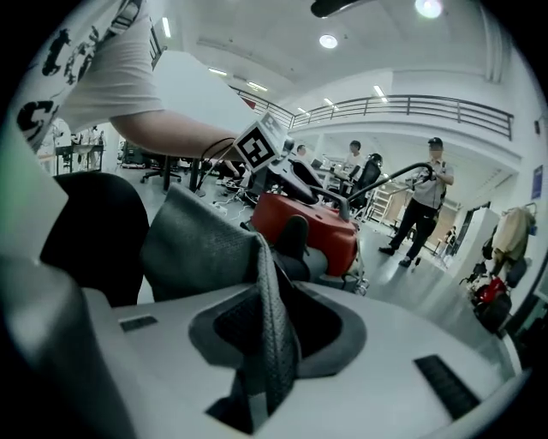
Q: distance from camera to the vacuum @ column 312, row 227? Report lengths in meters.
A: about 0.17 metres
Q: Do you think the point at column 229, row 113 or the point at column 261, row 147 is closer to the camera?
A: the point at column 261, row 147
Q: Are the camera and the point at column 251, row 168 separated by more than 0.39 metres?
A: no
Q: What's the distance to the point at column 216, row 121 from the camera position? Report lengths in meters.
A: about 2.98 metres
